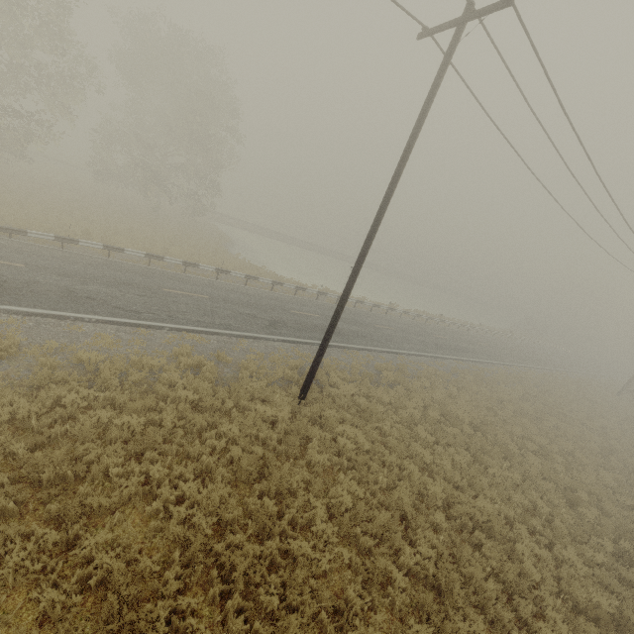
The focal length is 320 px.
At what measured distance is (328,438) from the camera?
1020 centimetres

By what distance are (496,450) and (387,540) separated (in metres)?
7.30

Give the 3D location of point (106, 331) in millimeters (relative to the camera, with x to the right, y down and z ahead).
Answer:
(-7486, 511, 11273)

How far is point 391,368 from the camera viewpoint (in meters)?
17.2

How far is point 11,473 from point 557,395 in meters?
31.5

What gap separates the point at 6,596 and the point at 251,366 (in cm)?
801

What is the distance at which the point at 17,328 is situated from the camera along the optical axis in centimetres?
972

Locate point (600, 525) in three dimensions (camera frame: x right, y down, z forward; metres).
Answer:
(10.29, 7.56, 11.49)

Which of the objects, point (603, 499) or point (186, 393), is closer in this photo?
point (186, 393)

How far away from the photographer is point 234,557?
5.64 meters

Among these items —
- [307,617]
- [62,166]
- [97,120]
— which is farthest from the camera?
[97,120]

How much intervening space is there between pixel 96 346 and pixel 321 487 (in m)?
8.35

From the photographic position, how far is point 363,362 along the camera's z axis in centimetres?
1736

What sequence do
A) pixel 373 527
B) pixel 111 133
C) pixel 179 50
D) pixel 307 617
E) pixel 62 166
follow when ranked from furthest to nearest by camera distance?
pixel 62 166
pixel 111 133
pixel 179 50
pixel 373 527
pixel 307 617

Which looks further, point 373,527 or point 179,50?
point 179,50

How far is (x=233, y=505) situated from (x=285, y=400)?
4.63 metres

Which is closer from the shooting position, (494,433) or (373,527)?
(373,527)

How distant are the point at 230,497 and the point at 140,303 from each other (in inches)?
390

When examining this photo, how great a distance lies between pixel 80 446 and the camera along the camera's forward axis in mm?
6914

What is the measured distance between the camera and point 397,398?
1433cm

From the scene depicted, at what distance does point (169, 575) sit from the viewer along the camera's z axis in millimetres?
5363
